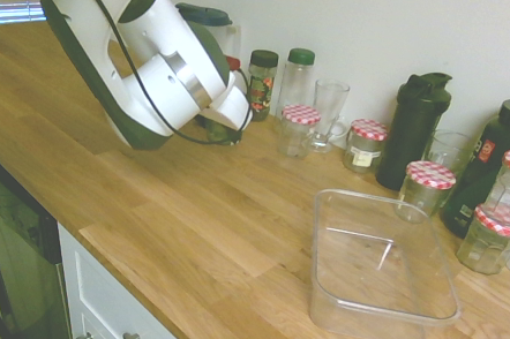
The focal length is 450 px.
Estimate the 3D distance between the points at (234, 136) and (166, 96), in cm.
28.6
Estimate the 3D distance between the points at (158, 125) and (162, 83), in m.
0.059
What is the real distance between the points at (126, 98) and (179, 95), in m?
0.072
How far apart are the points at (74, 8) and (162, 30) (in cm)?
16.2
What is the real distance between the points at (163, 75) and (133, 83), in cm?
4.3
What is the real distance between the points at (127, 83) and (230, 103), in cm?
18.2
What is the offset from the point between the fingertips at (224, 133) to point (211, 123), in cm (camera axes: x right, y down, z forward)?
-2.5, -2.1, 1.0
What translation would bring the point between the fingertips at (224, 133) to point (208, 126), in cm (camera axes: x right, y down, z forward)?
-3.2, -1.5, 0.4
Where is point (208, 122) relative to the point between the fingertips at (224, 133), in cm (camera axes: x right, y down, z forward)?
-3.2, -2.0, -0.1
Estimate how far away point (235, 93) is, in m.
0.710
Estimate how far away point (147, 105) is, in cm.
59.2
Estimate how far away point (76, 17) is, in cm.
45.3
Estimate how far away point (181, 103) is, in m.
0.588
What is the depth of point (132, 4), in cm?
59.1
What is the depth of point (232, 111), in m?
0.713
